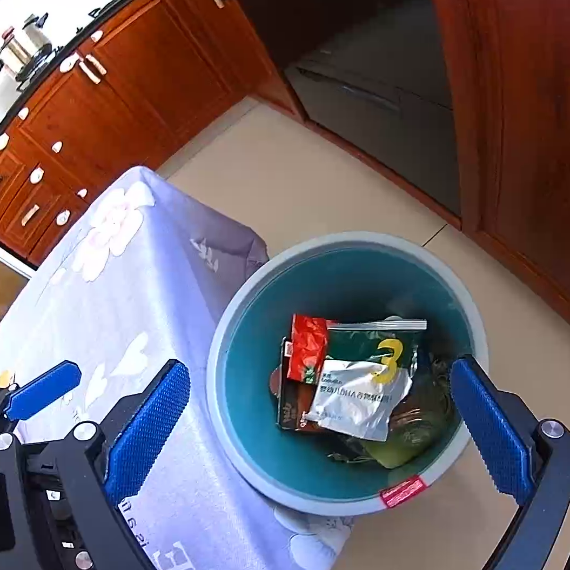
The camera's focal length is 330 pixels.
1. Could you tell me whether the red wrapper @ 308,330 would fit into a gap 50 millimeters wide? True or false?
True
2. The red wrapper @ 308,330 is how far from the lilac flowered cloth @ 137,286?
187 millimeters
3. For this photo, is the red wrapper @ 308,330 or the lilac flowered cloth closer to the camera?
The lilac flowered cloth
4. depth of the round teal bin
330 millimeters
